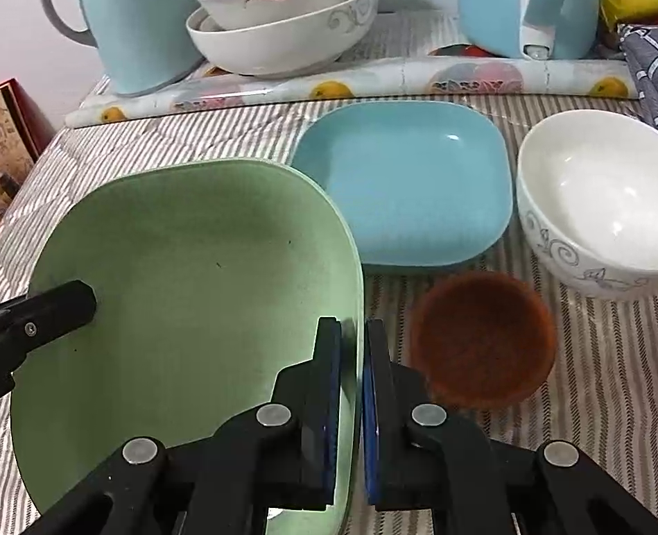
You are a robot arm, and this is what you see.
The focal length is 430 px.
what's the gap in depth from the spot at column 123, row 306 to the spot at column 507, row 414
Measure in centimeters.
4
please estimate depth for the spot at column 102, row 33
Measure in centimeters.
37
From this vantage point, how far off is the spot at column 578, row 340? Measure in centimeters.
20
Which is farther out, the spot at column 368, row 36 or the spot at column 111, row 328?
spot at column 368, row 36
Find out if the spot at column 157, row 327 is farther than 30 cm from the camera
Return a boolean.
False
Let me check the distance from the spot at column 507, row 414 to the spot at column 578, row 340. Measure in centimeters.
6
